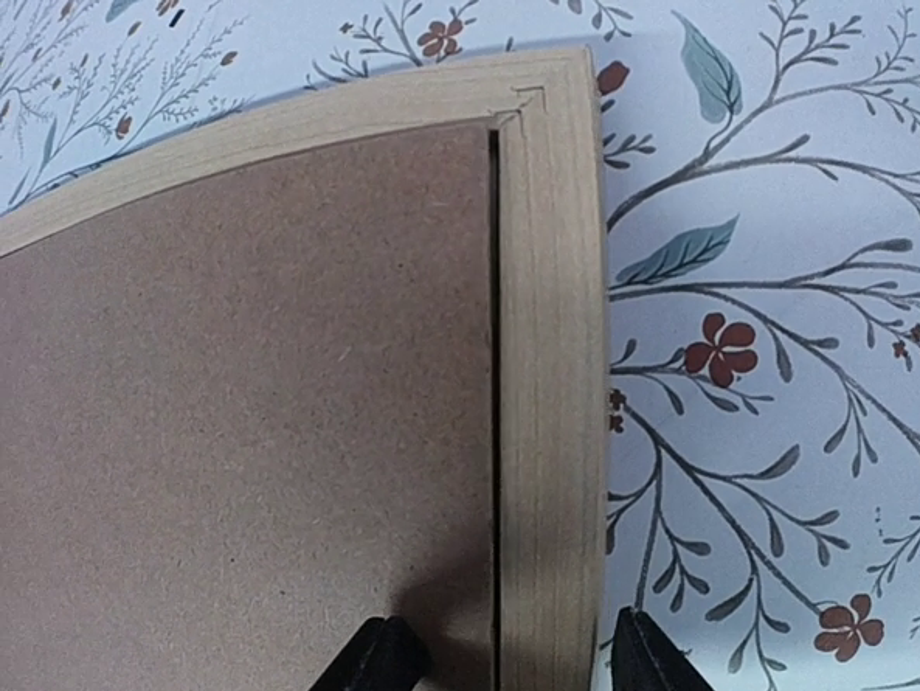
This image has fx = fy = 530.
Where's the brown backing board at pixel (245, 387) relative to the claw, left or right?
left
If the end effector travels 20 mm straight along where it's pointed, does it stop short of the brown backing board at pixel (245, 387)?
yes
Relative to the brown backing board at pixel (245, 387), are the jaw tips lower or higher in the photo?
lower
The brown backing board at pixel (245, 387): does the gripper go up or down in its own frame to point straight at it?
up
